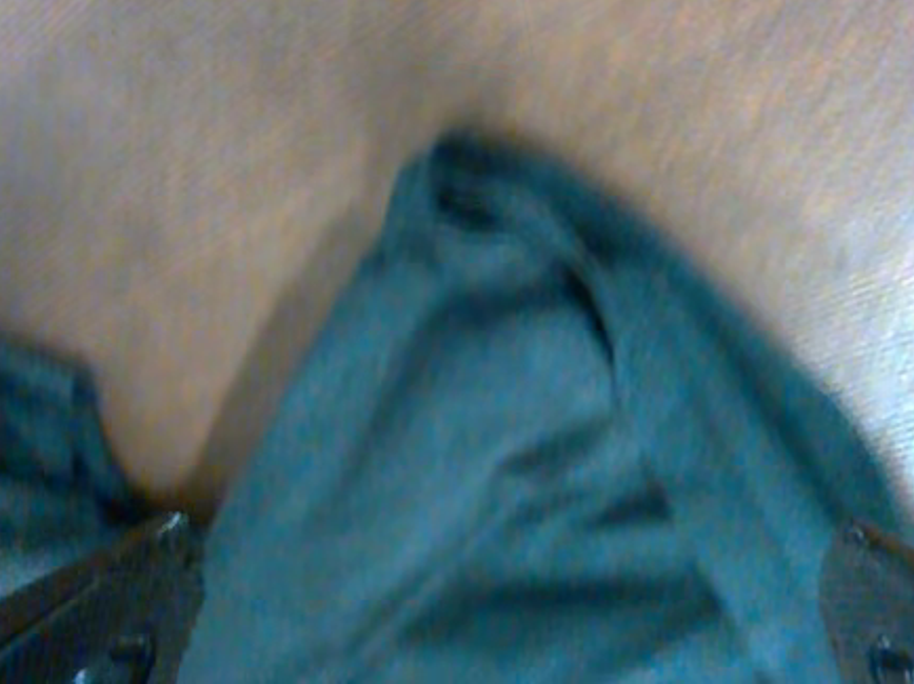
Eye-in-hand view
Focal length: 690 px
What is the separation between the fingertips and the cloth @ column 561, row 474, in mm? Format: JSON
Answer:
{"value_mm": 133}
